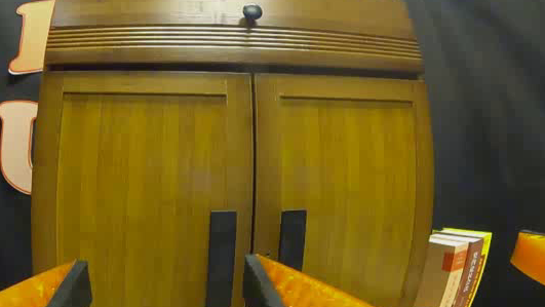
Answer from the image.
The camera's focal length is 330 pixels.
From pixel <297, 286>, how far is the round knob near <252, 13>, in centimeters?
37.6 cm
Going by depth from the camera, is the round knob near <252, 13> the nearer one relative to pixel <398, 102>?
Yes
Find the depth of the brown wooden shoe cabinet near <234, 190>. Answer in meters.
0.399 m
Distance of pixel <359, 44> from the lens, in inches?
17.5 in
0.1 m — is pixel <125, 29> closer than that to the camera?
No
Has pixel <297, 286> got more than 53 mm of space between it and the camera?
Yes
